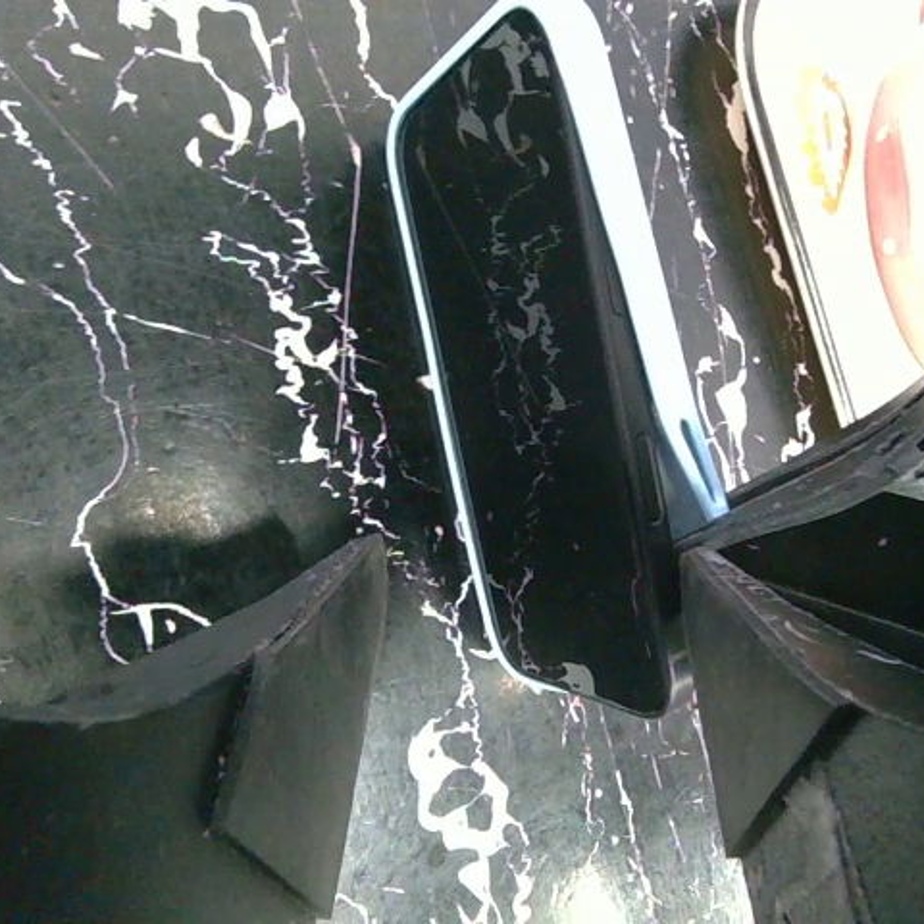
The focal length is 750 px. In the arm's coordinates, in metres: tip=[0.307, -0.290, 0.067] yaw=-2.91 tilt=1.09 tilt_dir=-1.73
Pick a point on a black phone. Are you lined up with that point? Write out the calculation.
Black phone: at (536, 385)
Going straight down, the gripper lands at: (408, 558)
Error right in the image ≈ 0.005 m
Error up in the image ≈ 0.039 m
Image right, in the arm's axes = (cos(yaw), sin(yaw)) = (cos(-2.91), sin(-2.91)) = (-0.973, -0.230)
Image up, in the arm's axes = (-sin(yaw), cos(yaw)) = (0.230, -0.973)
Move = error right × image right + error up × image up = 0.005 × (-0.973, -0.230) + 0.039 × (0.230, -0.973) = (0.004, -0.039) m
New position = tip + move = (0.307, -0.290) + (0.004, -0.039) = (0.311, -0.329) m
Distance to move = √(0.004² + (-0.039)²) = 0.039 m
Lined up (within 0.02 m)? 0.039 ≥ 0.02, so no
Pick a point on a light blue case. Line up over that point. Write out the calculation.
Light blue case: at (651, 328)
Going straight down, the gripper lands at: (408, 558)
Error right in the image ≈ 0.012 m
Error up in the image ≈ 0.046 m
Image right, in the arm's axes = (cos(yaw), sin(yaw)) = (cos(-2.91), sin(-2.91)) = (-0.973, -0.230)
Image up, in the arm's axes = (-sin(yaw), cos(yaw)) = (0.230, -0.973)
Move = error right × image right + error up × image up = 0.012 × (-0.973, -0.230) + 0.046 × (0.230, -0.973) = (-0.001, -0.048) m
New position = tip + move = (0.307, -0.290) + (-0.001, -0.048) = (0.306, -0.338) m
Distance to move = √((-0.001)² + (-0.048)²) = 0.048 m
Lined up before the move (within 0.02 m)? 0.048 ≥ 0.02, so no
